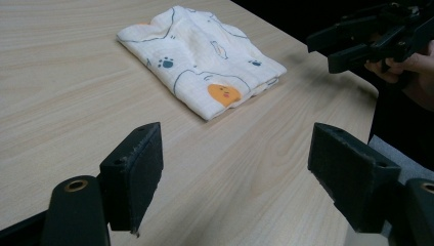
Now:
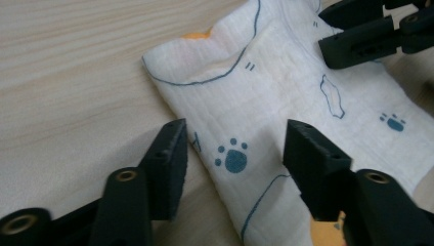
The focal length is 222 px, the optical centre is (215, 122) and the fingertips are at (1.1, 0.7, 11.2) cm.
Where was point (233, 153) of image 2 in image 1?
[166, 61]
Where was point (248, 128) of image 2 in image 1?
[173, 55]
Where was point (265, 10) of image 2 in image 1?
[177, 13]
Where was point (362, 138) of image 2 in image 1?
[239, 66]
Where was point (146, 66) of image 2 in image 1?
[119, 37]
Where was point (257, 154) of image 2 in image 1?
[178, 62]
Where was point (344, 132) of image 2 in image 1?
[228, 64]
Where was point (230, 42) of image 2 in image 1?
[161, 25]
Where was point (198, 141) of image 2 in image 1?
[149, 62]
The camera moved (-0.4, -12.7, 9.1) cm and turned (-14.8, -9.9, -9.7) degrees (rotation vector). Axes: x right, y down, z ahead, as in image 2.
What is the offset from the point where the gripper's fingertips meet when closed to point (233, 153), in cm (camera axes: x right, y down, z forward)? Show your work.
Same point in image 1: (166, 61)
Lens distortion: small
Without the rotation = (166, 61) rotated by (14.8, 9.9, 9.7) degrees = (219, -10)
Shift in y = -10 - 153 = -163 px
Pixels from centre = -10 - 122 = -132 px
Depth = (focal length * move down - pixels from centre * move ahead) / shift = (222 * (-12.7) - (-132) * 9.1) / (-163) = (-2819.4 - (-1201.2)) / (-163) = -1618.2 / (-163) = 9.9 cm
Right of the camera = (x - centre x) * depth / focal length = (233 - 215) * 9.9 / 222 = 0.8 cm
Down from the camera = (y - centre y) * depth / focal length = (153 - 122) * 9.9 / 222 = 1.4 cm
Offset = (right, down, depth) - fingertips = (0.8, 1.4, 9.9) - (1.1, 0.7, 11.2) = (-0.3, 0.7, -1.3) cm
Between the fingers? yes
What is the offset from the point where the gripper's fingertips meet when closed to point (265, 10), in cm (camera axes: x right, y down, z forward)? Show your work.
Same point in image 1: (177, 13)
Lens distortion: small
Without the rotation = (177, 13) rotated by (14.8, 9.9, 9.7) degrees = (240, -72)
Shift in y = -72 - 10 = -82 px
Pixels from centre = -72 - 122 = -194 px
Depth = (focal length * move down - pixels from centre * move ahead) / shift = (222 * (-12.7) - (-194) * 9.1) / (-82) = (-2819.4 - (-1765.4)) / (-82) = -1054 / (-82) = 12.9 cm
Right of the camera = (x - centre x) * depth / focal length = (265 - 215) * 12.9 / 222 = 2.9 cm
Down from the camera = (y - centre y) * depth / focal length = (10 - 122) * 12.9 / 222 = -6.5 cm
Offset = (right, down, depth) - fingertips = (2.9, -6.5, 12.9) - (1.1, 0.7, 11.2) = (1.8, -7.2, 1.7) cm
Between the fingers? no
